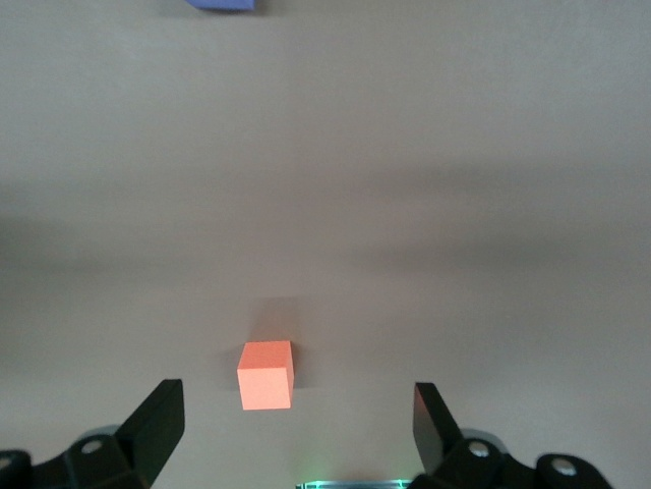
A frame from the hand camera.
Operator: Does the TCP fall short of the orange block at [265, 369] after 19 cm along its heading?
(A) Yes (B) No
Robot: (A)
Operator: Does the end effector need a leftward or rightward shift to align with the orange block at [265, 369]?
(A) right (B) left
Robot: (B)
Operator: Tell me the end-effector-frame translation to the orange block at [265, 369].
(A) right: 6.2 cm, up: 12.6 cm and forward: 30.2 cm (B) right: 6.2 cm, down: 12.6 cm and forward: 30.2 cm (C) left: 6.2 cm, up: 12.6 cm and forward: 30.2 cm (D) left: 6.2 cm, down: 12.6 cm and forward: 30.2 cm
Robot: (D)
